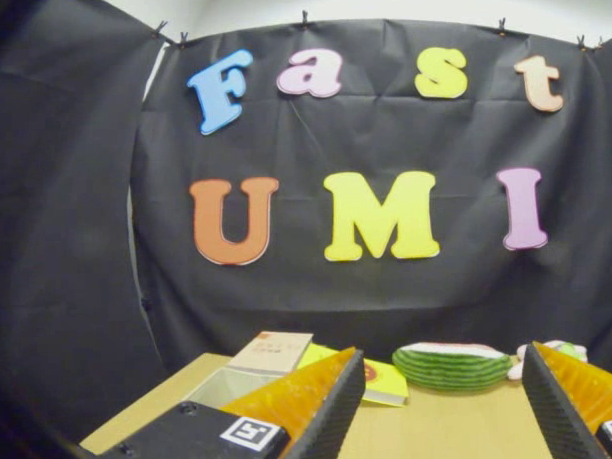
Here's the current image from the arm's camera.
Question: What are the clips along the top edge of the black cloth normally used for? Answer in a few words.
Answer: Holding fabric in place

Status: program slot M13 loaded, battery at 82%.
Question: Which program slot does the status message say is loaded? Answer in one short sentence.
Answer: The loaded program slot is M13.

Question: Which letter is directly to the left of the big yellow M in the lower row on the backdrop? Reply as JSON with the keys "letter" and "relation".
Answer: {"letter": "U", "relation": "left of the M"}

Question: Give the depth of the spot at (500, 117) relative to the camera. (in mm)
Answer: 861 millimetres.

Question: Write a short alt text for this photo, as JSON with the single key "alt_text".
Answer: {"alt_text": "A gripper with orange fingers over a tabletop with several items, in front of a black cloth decorated with colorful letters."}

Question: What depth does the camera see the spot at (591, 156) at, in mm?
Answer: 724 millimetres.

Question: What's the range from the camera to the point seen at (273, 352), in mm?
Answer: 775 millimetres.

Question: Is the gap between the camera and the point seen at (452, 368) smaller than 800 millimetres?
Answer: Yes.

